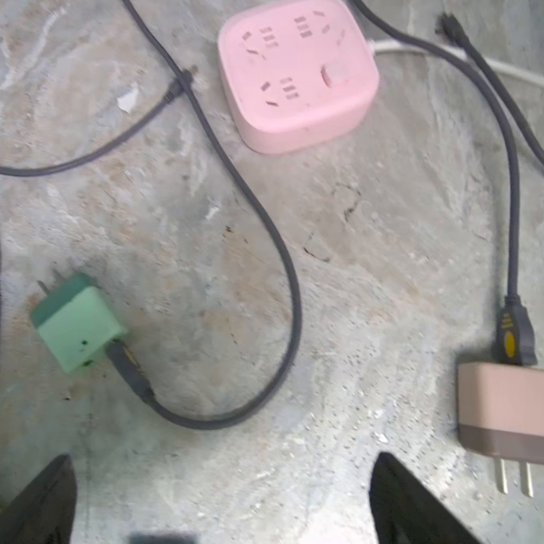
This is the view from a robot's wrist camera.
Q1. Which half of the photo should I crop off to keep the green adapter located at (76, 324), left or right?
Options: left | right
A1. right

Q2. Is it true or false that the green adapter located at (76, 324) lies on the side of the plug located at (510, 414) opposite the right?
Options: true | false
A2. true

